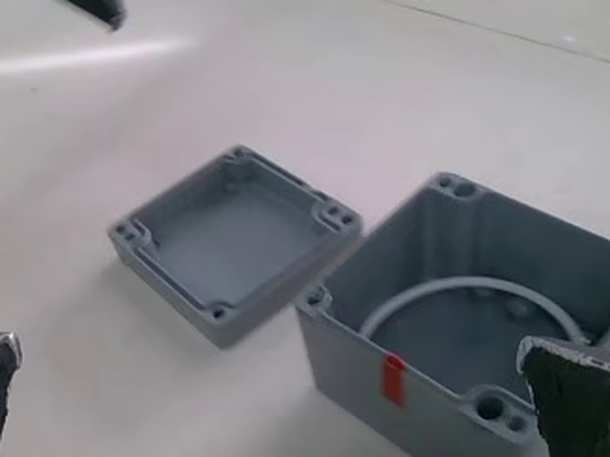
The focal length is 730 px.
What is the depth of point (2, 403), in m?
0.100
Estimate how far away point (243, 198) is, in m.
0.309
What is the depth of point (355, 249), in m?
0.214
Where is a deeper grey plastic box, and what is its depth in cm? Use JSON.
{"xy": [429, 396], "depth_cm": 18.0}
